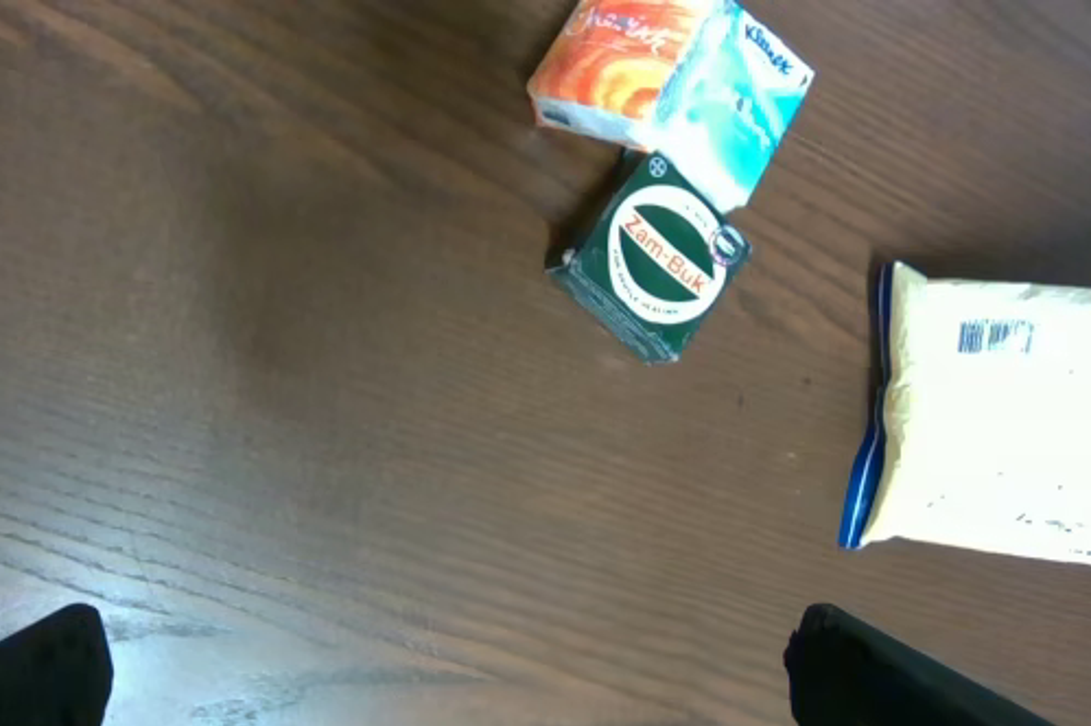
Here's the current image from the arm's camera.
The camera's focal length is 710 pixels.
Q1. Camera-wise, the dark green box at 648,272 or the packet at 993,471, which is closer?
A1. the dark green box

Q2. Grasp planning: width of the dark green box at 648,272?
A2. ~6.1 centimetres

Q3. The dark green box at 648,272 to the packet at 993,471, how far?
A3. ~21.9 centimetres

